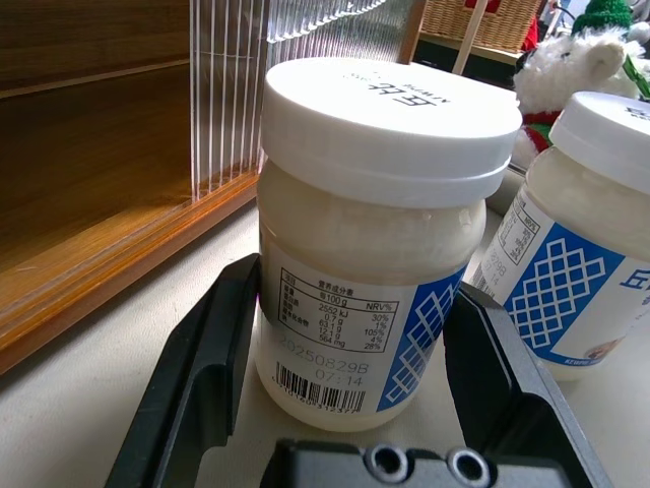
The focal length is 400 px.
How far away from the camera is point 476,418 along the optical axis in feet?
0.278

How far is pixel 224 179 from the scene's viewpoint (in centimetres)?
19.3

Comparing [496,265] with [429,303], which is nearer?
[429,303]

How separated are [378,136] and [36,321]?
0.392ft

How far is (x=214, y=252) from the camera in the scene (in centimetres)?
18.3

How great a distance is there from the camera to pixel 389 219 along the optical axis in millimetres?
74

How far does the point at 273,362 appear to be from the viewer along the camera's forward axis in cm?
10.7

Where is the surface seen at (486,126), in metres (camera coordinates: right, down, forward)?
(0.029, -0.021, 0.072)

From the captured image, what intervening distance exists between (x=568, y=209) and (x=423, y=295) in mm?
71

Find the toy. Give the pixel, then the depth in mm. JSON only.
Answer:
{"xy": [569, 72], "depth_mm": 220}

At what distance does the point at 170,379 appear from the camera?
6.7 cm

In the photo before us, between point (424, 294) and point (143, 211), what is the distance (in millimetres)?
143

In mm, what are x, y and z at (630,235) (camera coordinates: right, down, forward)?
(88, -3, 114)

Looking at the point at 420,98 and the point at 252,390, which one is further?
the point at 252,390

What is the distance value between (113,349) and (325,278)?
92 mm

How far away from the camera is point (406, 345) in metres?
0.093

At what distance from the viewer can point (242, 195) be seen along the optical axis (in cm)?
20.0

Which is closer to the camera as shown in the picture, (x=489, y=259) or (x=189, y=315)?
(x=189, y=315)
